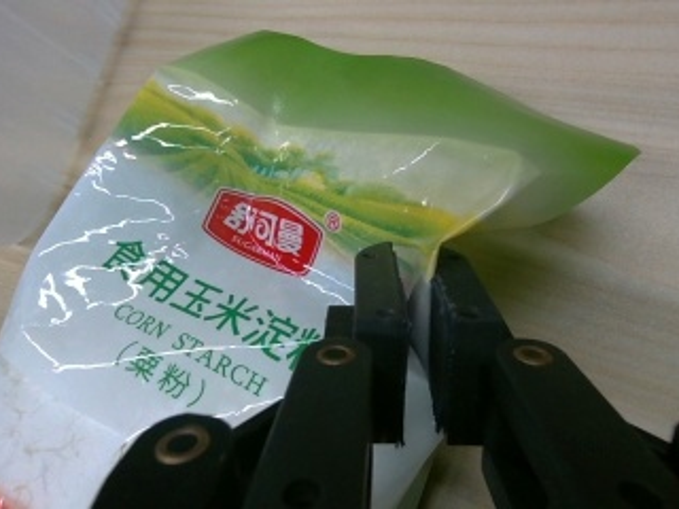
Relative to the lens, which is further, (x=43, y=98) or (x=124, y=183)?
(x=43, y=98)

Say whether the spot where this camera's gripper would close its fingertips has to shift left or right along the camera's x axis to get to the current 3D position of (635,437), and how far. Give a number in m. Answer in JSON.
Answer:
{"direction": "right", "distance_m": 0.019}

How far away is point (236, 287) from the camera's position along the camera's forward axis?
10.8cm

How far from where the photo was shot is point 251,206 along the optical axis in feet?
0.42

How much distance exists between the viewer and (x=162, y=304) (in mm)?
107

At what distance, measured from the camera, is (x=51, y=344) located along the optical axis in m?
0.10

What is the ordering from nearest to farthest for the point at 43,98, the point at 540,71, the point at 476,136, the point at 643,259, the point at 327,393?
the point at 327,393 < the point at 476,136 < the point at 643,259 < the point at 540,71 < the point at 43,98

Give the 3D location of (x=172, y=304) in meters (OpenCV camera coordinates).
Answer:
(-0.037, 0.011, 0.106)

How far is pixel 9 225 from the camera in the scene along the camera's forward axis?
192mm

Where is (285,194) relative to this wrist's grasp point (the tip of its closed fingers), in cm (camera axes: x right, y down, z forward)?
(-3.0, -2.3, 1.8)

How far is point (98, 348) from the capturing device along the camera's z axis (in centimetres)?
10.0

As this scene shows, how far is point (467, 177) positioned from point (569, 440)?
57 mm

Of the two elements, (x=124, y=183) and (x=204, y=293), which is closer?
(x=204, y=293)

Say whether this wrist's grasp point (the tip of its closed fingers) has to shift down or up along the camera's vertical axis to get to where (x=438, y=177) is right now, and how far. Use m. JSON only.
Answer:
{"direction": "up", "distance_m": 0.023}

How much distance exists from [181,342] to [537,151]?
8.2cm

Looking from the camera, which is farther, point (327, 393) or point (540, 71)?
point (540, 71)

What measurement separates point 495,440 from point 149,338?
7.2 cm

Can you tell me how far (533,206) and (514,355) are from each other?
0.04 meters

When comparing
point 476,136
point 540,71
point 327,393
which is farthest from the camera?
point 540,71

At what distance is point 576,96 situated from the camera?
13.3cm

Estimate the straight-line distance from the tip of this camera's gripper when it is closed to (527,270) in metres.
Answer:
0.04

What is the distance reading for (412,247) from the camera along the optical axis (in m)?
0.10

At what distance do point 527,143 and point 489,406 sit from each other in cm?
5.1

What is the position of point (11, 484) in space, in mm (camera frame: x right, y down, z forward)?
(-63, 44, 92)

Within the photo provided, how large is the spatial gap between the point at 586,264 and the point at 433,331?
6.2 cm

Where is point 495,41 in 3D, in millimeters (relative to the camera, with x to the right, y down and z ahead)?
(51, -70, 148)

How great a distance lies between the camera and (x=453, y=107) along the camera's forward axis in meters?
0.10
